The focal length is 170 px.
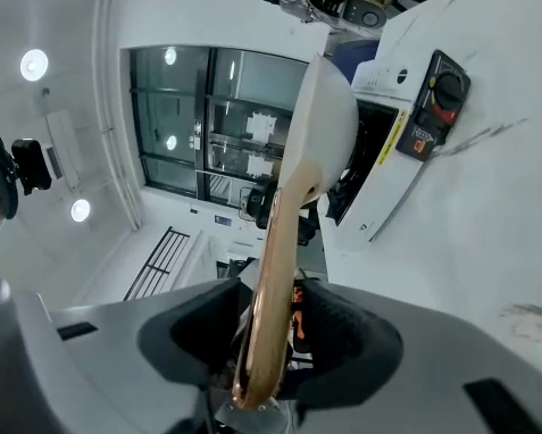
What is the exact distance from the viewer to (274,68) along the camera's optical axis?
2.207m

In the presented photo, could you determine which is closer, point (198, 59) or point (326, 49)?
point (326, 49)

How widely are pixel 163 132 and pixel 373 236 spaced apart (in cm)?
440.6

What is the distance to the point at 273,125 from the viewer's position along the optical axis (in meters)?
2.905

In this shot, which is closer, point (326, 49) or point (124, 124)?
point (326, 49)

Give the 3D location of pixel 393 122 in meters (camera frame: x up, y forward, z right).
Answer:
(0.122, 0.177, 0.165)

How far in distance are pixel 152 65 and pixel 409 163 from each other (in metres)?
4.302

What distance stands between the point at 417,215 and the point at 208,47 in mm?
3496

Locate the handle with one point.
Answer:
(277, 278)

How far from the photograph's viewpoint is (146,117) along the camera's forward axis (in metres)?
3.002

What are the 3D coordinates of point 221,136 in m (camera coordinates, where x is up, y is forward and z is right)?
(1.596, 3.149, -1.020)

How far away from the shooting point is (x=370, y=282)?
0.281 m

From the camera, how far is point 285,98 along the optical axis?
254.2 cm

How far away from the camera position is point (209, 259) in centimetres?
525.1

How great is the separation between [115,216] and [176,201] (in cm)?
222.3

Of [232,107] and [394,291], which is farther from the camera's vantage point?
[232,107]

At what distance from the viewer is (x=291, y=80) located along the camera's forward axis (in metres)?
2.313

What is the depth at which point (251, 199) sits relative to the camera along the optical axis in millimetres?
1649
